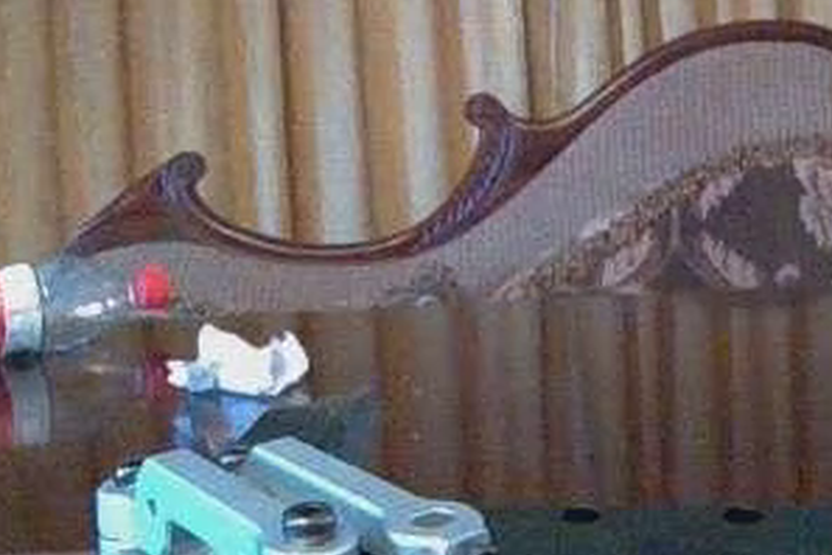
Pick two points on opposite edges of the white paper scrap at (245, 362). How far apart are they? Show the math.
True size ~ 6.1 cm
Edge pixels: (197, 358), (306, 367)
Apparent size = sqrt((306 - 197)**2 + (367 - 358)**2) = 109 px
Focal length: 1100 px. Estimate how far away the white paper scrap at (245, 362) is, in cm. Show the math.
Distance = focal length * true size / apparent size = 1100 * 6.1 / 109 = 61.6 cm
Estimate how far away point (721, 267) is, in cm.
172.2
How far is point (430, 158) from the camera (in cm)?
256.2
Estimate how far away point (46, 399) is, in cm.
62.9
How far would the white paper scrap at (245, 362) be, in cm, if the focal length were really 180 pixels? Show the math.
Distance = focal length * true size / apparent size = 180 * 6.1 / 109 = 10.1 cm
